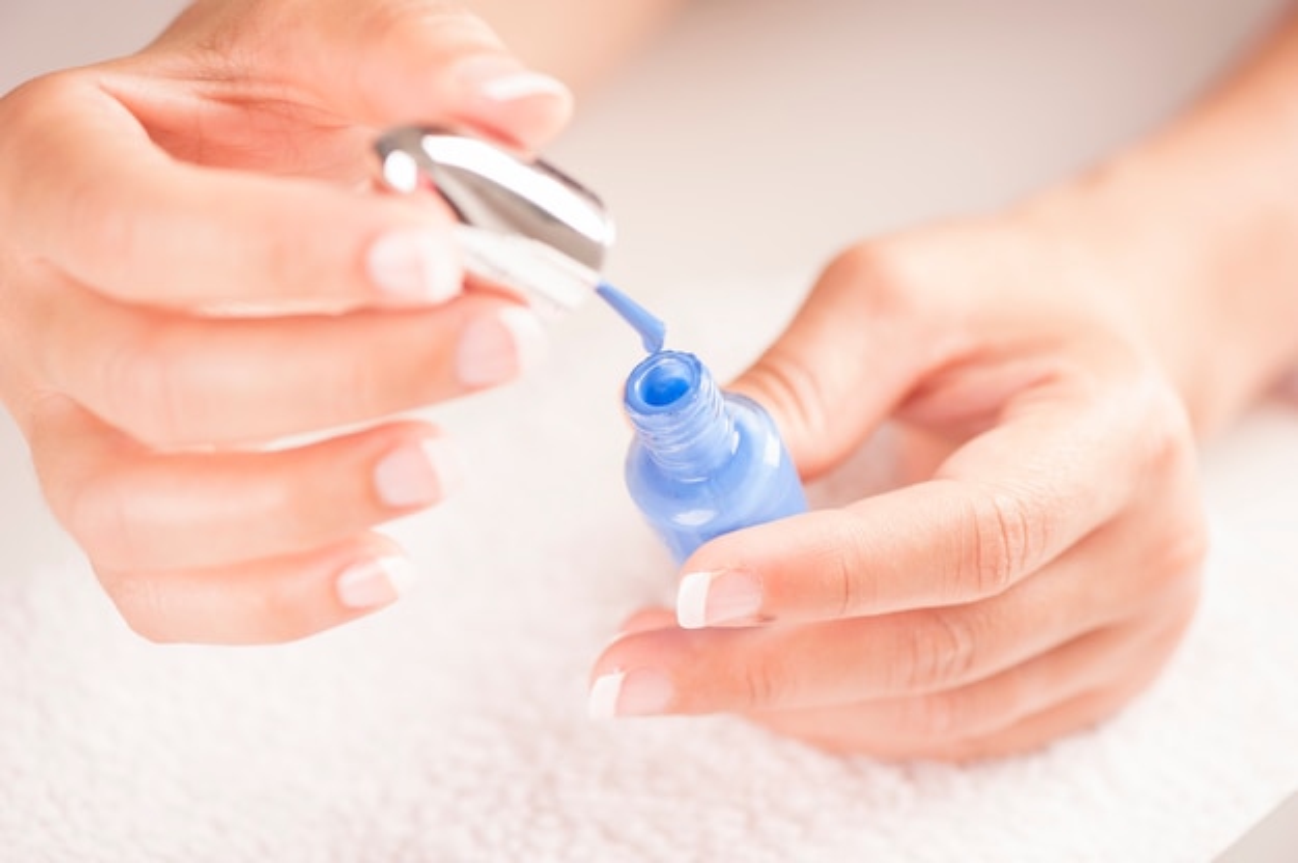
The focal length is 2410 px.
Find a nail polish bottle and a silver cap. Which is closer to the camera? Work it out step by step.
Nail polish bottle: at (701, 455), depth ≈ 30.3 cm
Silver cap: at (506, 212), depth ≈ 27.5 cm
Depths: 27.5 < 30.3
Answer: silver cap
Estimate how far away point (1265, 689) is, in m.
0.36
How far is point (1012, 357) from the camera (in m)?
0.36
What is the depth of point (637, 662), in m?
0.32
